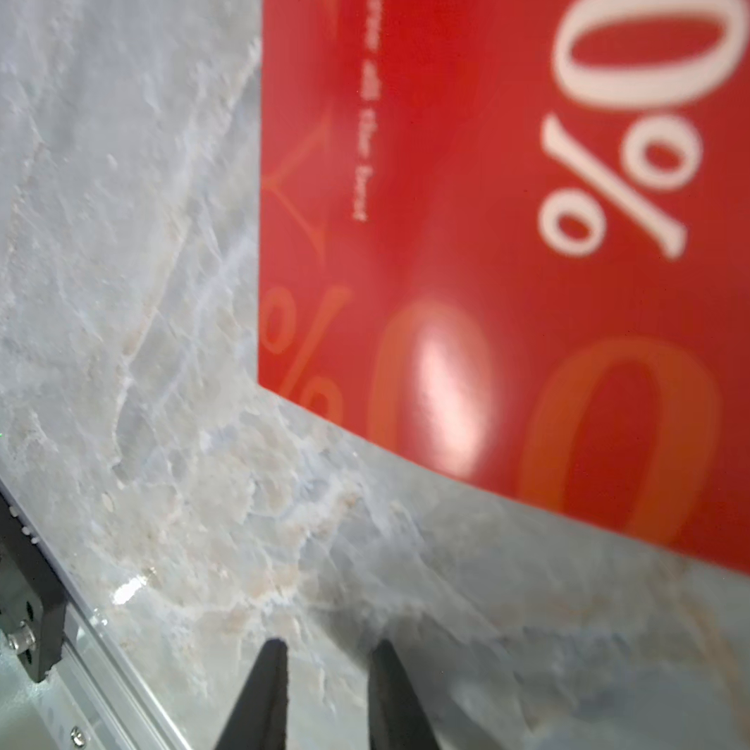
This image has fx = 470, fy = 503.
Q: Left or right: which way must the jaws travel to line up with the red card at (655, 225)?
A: right
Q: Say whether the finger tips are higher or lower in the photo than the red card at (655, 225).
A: lower
